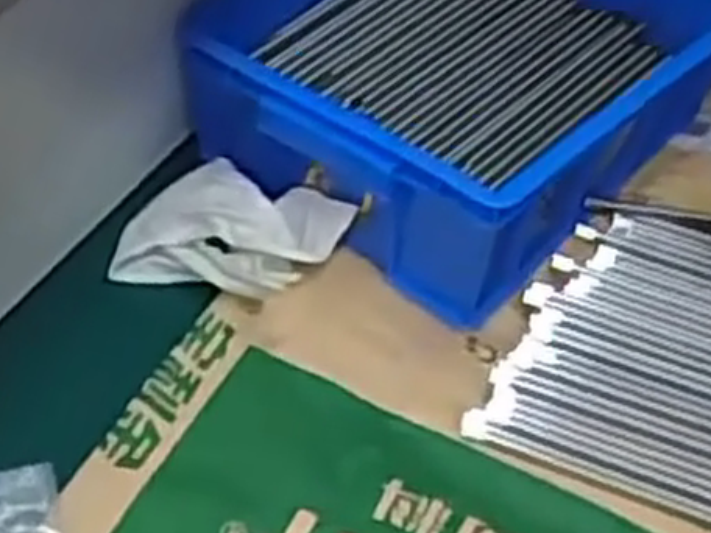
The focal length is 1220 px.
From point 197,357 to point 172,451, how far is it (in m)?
0.072

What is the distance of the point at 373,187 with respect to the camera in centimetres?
77.7

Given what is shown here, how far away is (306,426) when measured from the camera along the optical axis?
28.89 inches

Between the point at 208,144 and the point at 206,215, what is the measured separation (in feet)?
0.349

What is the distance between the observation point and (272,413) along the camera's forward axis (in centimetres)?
73.6

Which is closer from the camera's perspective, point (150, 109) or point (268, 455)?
point (268, 455)

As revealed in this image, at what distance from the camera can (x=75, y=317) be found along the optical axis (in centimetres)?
79.1

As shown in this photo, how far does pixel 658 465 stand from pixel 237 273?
0.945ft

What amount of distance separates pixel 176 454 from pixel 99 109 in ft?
0.938

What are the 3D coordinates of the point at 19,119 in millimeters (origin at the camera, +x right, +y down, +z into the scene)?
(-238, -104, 846)

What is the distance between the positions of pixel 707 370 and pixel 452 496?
0.657 ft

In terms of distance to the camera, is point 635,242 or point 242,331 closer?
point 242,331

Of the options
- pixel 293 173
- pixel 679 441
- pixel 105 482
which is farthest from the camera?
pixel 293 173

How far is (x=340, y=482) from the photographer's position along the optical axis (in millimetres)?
717

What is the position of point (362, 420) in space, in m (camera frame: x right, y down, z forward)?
(0.004, 0.093, 0.746)

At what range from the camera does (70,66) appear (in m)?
0.837

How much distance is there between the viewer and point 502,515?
0.718 m

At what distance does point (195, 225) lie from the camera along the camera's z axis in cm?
81.9

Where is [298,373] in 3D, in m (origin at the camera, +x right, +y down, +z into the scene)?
(-0.036, 0.067, 0.765)

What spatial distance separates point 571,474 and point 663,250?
212mm

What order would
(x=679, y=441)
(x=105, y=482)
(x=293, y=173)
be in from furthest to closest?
1. (x=293, y=173)
2. (x=679, y=441)
3. (x=105, y=482)

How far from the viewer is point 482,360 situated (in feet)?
2.615
